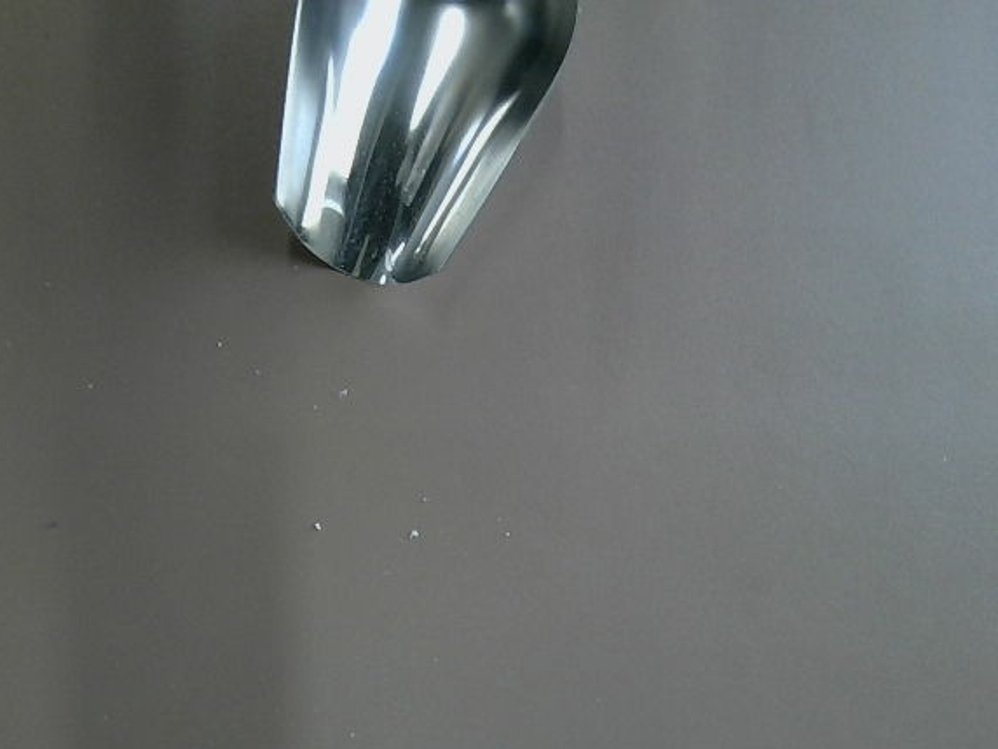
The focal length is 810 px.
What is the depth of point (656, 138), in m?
0.324
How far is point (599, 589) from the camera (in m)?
0.332
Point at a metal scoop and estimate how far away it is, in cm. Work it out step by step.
Position in the image: (414, 96)
Edges: (285, 121), (517, 146)
Span in the image = √((517 − 285)² + (146 − 121)²) = 233 px
Actual span ≈ 8.4 cm
Distance from the camera = focal length × actual span / span in the image = 810 × 8.4 / 233 = 29.2 cm
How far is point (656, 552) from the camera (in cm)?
33.2
